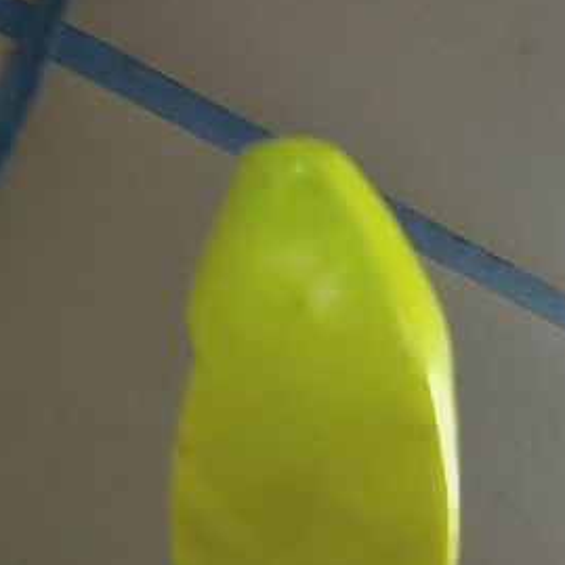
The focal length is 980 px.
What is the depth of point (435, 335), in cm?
10.9
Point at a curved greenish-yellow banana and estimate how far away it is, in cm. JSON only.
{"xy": [316, 454], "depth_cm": 10.3}
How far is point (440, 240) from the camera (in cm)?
30.0
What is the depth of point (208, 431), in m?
0.113
